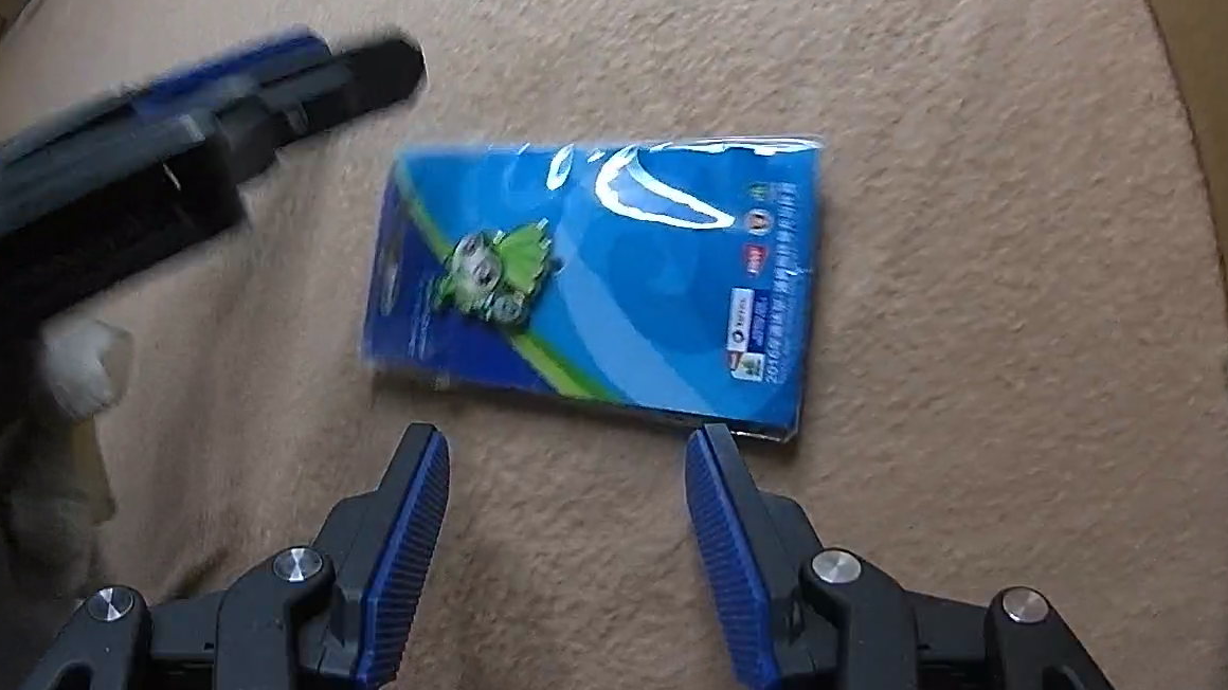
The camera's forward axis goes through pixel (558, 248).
Query: In the camera's frame, with x right, y down, z forward, what is the (x, y, z) position of the blue card package in centimeters?
Result: (1.4, 0.1, 13.9)
